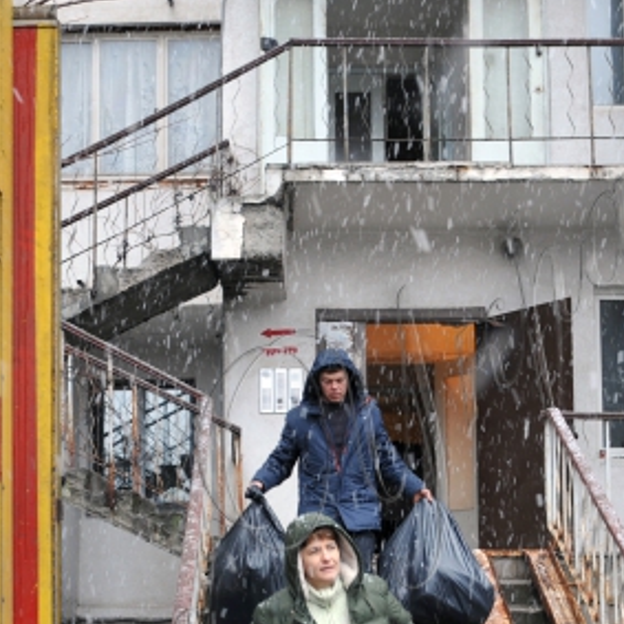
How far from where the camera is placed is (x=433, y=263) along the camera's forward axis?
11.4 m

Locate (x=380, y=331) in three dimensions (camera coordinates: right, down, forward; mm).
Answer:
(694, 209, 12676)

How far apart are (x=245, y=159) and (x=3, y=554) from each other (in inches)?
310

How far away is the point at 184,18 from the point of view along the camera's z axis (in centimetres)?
1329

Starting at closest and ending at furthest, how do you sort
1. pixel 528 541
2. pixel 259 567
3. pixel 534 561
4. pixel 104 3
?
pixel 259 567 < pixel 534 561 < pixel 528 541 < pixel 104 3

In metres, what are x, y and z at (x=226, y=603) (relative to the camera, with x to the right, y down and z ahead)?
(-0.43, 1.46, 6.10)

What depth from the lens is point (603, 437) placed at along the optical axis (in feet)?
36.0

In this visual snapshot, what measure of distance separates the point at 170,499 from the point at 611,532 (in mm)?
5181

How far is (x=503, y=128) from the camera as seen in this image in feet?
37.9

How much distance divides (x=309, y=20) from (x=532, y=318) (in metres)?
3.60

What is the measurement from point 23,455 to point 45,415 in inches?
6.2

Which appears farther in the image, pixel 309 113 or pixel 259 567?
pixel 309 113

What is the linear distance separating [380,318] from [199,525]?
16.5 feet

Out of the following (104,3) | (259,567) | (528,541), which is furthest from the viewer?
(104,3)

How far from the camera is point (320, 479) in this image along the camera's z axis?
6032 mm

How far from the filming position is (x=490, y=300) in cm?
1133

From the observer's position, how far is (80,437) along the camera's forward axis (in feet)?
32.0

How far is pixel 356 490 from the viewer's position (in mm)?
5985

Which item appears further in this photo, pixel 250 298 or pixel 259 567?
pixel 250 298

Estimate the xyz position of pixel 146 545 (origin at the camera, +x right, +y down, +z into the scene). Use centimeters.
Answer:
(-160, 225, 1177)

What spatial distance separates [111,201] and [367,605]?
280 inches

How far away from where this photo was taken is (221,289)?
11.5 m

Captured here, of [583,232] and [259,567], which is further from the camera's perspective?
[583,232]
